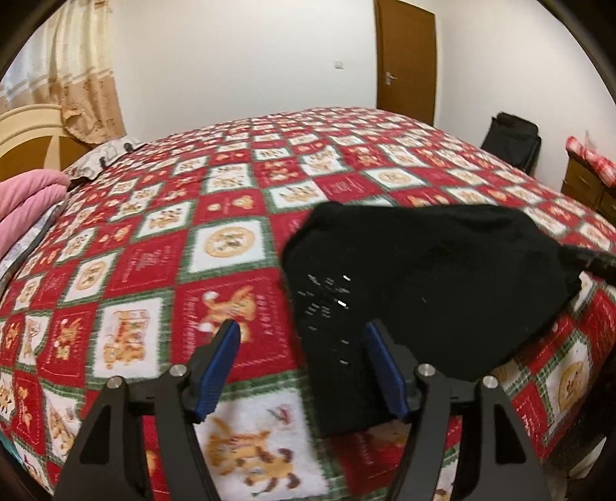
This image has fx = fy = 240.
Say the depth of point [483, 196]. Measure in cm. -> Close to 29.5 cm.
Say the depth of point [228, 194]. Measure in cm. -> Close to 33.0 cm.
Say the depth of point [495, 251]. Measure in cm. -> Close to 14.9 cm.
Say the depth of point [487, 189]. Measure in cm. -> Close to 32.1 cm.
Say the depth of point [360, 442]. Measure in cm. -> Close to 10.5 cm.
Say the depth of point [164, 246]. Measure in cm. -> Close to 23.5 cm.
